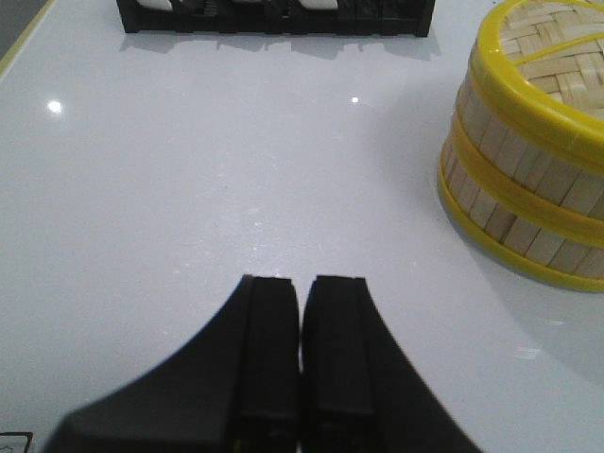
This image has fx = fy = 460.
Question: In this picture, how far from the camera is the spot at column 246, row 411?
a: 72.7 centimeters
b: 34.1 centimeters
c: 16.0 centimeters
d: 7.5 centimeters
Answer: d

Question: Depth of the spot at column 177, row 212 from the viewer?
a: 8.5 centimeters
b: 24.3 centimeters
c: 41.2 centimeters
d: 14.4 centimeters
Answer: c

Question: Work out how far the spot at column 127, row 336 is from the camera's viewpoint.
a: 20.0 centimeters
b: 33.7 centimeters
Answer: b

Question: Roughly how far is the spot at column 191, row 61 from the spot at column 315, row 142 in the actual scene?
a: 8.6 centimeters
b: 21.0 centimeters
c: 13.4 centimeters
d: 32.9 centimeters
Answer: b

Question: How far is the spot at column 518, row 88 from where the picture was taken?
a: 30.6 centimeters
b: 56.3 centimeters
Answer: a

Question: Give the depth of the spot at column 315, row 142 relative to the camera.
a: 69.9 centimeters
b: 47.6 centimeters
Answer: b

Question: Are the camera and the spot at column 191, row 61 separated by more than 30 centimeters?
a: Yes
b: No
Answer: a

